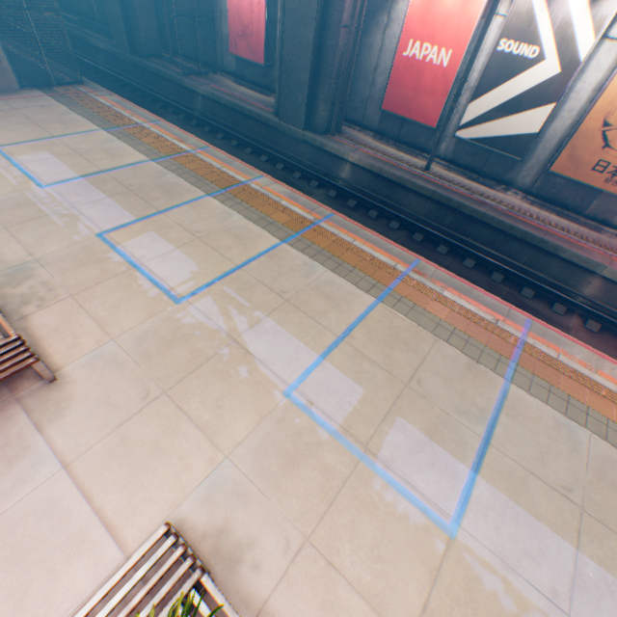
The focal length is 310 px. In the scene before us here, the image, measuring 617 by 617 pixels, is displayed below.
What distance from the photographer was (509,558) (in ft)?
13.6

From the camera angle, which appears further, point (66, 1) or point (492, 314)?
point (66, 1)

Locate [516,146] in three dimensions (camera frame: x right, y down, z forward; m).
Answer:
(7.60, -5.94, 11.29)

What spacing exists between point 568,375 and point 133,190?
1181cm

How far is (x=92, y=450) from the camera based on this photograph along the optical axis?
4.31 m

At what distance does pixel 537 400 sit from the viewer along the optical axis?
5.95 meters

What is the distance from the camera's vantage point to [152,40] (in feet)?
61.7

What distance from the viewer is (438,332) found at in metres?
6.82

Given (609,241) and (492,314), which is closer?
(492,314)

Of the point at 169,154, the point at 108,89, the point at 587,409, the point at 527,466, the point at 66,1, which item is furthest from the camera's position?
the point at 66,1

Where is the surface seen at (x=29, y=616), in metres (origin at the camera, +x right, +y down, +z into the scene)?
(-2.91, 3.21, 3.21)

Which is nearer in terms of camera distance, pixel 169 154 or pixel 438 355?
pixel 438 355

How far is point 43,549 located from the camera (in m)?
3.57

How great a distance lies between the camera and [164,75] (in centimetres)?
1797

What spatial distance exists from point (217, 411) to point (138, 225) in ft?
18.3

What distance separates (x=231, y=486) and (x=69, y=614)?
6.35ft

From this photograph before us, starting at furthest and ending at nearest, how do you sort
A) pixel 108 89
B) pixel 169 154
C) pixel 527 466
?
1. pixel 108 89
2. pixel 169 154
3. pixel 527 466

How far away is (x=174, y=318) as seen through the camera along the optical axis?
6039mm

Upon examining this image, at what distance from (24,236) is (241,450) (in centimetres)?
704

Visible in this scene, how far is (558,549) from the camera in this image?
14.0ft

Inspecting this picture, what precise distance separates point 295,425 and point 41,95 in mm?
17015

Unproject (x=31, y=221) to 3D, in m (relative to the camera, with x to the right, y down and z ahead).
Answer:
(-6.64, -2.09, 7.39)

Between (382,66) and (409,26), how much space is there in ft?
6.17
